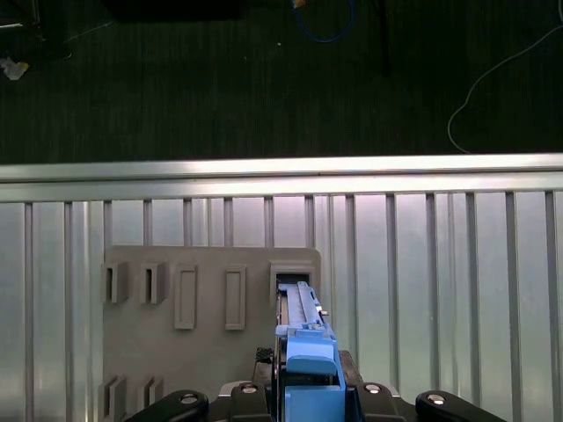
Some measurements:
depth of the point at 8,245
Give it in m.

0.337 meters.

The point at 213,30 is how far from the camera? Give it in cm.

117.1 centimeters.

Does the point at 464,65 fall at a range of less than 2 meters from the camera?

Yes.

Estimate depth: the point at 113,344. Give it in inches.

13.1 inches.

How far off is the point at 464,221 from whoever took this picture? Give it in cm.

34.2 centimeters.

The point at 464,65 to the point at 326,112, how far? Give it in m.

0.507 meters.

